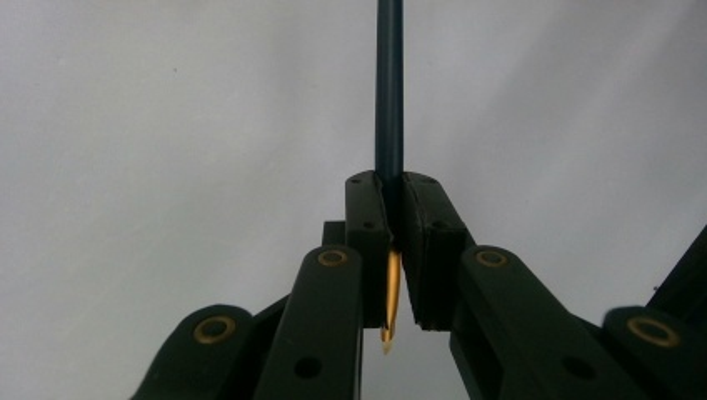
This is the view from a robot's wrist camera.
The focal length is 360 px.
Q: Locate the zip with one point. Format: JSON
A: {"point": null}
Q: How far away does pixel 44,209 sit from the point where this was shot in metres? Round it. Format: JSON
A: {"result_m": 0.14}
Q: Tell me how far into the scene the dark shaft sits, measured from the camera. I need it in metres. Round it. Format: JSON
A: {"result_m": 0.08}
